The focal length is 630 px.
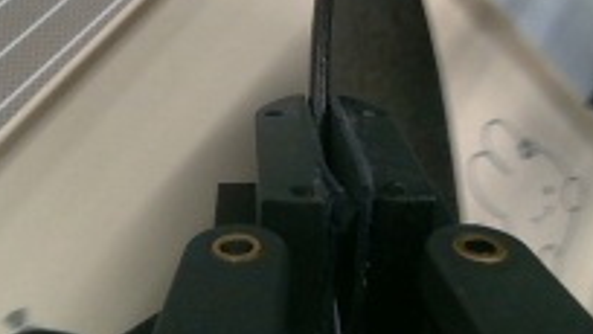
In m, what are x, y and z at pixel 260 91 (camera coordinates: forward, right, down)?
(0.253, -0.015, -0.031)

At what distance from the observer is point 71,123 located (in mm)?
209

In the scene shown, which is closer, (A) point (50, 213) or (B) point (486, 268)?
(B) point (486, 268)

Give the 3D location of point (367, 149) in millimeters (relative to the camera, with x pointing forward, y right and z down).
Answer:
(94, 10, -3)

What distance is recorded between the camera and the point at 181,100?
233 mm

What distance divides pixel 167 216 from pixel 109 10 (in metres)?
0.080

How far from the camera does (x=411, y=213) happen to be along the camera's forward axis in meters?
0.082

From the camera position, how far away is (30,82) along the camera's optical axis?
0.208m

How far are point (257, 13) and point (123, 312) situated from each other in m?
0.131

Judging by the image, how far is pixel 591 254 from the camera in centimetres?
33.6

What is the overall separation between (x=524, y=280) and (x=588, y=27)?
14.14 inches

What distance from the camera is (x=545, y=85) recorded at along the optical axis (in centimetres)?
34.2

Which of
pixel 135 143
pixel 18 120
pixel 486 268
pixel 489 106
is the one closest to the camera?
pixel 486 268

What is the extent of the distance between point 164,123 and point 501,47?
0.636 feet

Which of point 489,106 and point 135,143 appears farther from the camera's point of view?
point 489,106

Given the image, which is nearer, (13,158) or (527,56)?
(13,158)

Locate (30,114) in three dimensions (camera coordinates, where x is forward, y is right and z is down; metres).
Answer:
(0.197, -0.086, -0.017)

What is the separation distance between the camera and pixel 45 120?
20.5 cm

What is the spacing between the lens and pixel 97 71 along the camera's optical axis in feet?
0.714

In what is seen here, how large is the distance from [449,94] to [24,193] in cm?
20.0

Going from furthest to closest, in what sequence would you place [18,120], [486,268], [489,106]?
[489,106], [18,120], [486,268]

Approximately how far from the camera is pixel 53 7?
218mm

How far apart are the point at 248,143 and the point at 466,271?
17.9 cm
